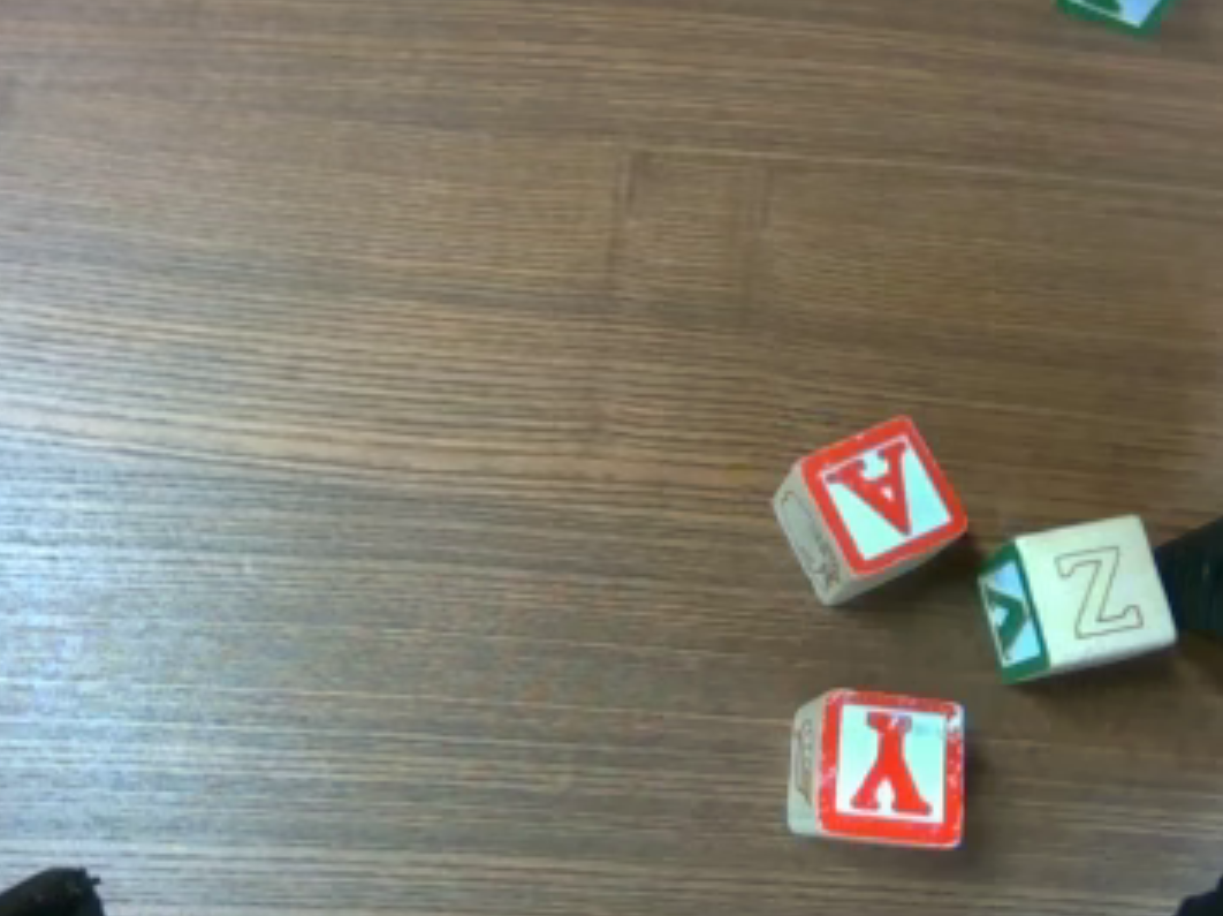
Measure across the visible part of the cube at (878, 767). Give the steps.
True size ≈ 2.9 cm
Edges: (873, 840), (884, 696)
Size in the image = √((884 - 873)² + (840 - 696)²) = 144 px
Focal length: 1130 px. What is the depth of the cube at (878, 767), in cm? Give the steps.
Distance = focal length · true size / size in the image = 1130 · 2.9 / 144 = 22.8 cm
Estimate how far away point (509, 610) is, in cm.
26.2
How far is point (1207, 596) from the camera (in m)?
0.241
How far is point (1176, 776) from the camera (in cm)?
26.3
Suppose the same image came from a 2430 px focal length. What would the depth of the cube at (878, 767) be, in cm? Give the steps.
Distance = focal length · true size / size in the image = 2430 · 2.9 / 144 = 48.9 cm
